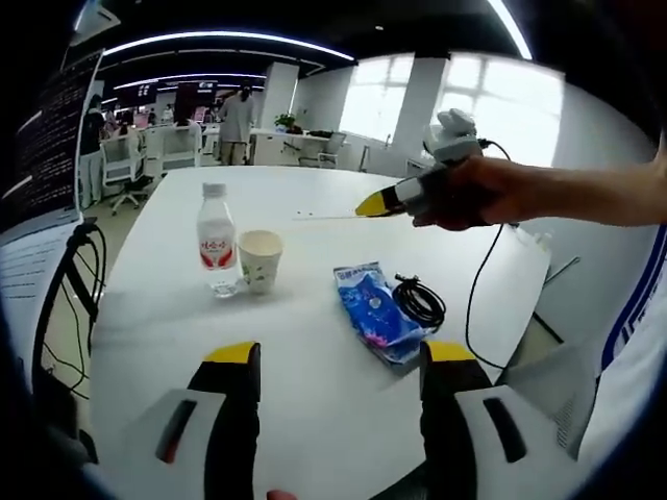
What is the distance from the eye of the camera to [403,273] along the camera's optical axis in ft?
1.540

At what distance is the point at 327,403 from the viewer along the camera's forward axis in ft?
0.680

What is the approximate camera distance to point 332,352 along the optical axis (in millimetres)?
271

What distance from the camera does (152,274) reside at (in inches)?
11.24

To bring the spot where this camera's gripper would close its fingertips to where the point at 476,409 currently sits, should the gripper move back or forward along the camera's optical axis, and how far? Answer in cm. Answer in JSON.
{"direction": "back", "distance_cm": 8.0}

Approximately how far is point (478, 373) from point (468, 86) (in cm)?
327.2

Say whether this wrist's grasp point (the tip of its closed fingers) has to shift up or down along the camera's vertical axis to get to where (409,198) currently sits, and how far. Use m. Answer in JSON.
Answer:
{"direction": "up", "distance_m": 0.108}

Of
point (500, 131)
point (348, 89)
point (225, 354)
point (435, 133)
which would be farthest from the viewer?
point (348, 89)

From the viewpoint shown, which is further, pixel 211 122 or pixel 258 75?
pixel 258 75

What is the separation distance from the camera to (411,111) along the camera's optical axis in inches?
109.57

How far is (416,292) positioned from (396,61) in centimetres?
430.1

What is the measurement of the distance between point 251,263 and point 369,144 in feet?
12.972

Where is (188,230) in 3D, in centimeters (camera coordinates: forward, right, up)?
(42.0, -35.0, 3.9)

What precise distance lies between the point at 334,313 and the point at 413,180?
0.224 m

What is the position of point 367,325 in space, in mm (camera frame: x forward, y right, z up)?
(297, 39, -110)

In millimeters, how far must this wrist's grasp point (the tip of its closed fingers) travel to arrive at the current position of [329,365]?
164

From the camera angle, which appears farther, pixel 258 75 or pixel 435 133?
pixel 258 75

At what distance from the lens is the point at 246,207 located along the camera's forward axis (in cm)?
57.3

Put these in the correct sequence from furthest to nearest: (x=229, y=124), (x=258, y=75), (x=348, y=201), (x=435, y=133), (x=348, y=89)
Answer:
(x=258, y=75) > (x=348, y=89) > (x=229, y=124) > (x=348, y=201) > (x=435, y=133)

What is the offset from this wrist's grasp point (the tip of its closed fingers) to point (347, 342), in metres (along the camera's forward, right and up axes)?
(0.166, 0.013, -0.083)

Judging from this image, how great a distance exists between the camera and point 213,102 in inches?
86.86

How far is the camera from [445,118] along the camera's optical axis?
20.9cm

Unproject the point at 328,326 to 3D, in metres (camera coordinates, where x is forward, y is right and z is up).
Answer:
(0.307, -0.016, -0.115)

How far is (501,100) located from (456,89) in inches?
27.14

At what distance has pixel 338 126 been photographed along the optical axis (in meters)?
4.512

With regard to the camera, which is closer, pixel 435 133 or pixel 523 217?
pixel 523 217

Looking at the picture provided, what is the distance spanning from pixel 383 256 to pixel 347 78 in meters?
5.207
